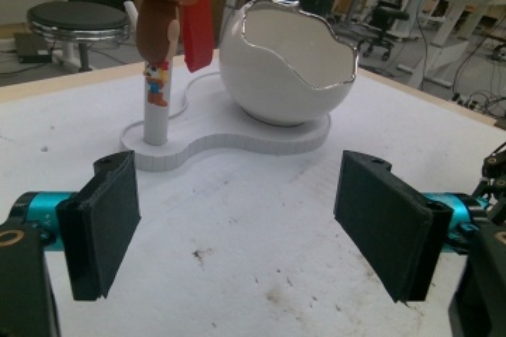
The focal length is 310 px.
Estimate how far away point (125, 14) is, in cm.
106.7
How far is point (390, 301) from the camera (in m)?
0.186
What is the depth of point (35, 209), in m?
0.076
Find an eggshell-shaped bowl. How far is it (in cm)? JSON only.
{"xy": [288, 66], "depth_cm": 25.0}
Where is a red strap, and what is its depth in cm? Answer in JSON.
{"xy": [197, 38], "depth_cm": 20.0}
